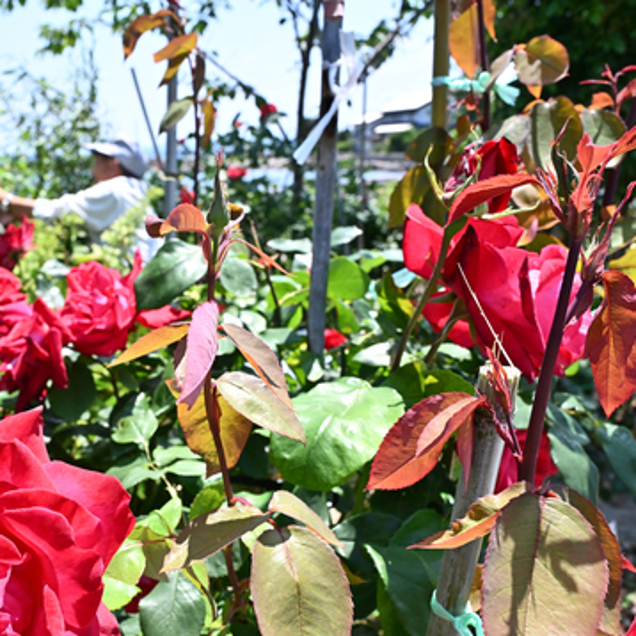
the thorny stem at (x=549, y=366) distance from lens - 328mm
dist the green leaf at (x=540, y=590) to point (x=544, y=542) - 17mm
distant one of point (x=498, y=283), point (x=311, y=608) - point (x=498, y=283)
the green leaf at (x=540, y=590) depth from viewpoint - 286mm
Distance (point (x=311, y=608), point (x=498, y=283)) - 179mm
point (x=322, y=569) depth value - 328mm
